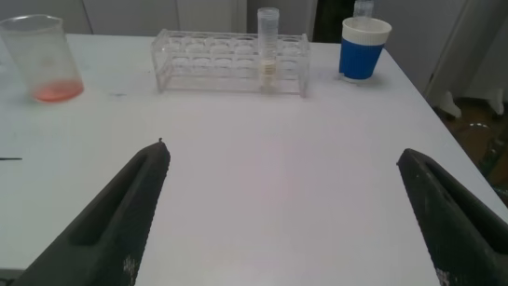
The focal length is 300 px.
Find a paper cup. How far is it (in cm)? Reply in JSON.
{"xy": [365, 34], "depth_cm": 46.7}
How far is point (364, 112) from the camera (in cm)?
45.4
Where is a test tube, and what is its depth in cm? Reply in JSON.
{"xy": [267, 13], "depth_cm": 43.2}
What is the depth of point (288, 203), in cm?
31.7
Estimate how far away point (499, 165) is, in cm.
139.6
